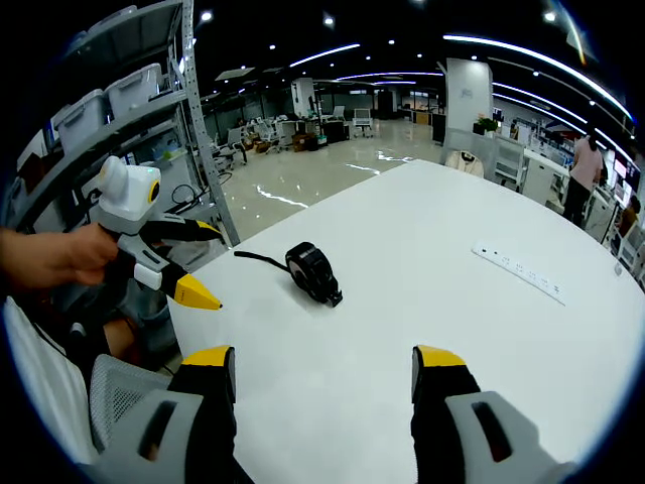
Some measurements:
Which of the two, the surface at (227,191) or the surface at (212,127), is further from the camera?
the surface at (212,127)
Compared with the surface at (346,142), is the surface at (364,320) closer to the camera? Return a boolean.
true
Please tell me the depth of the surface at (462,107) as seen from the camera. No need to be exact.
3.4 m
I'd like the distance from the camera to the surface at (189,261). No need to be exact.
1.2 m
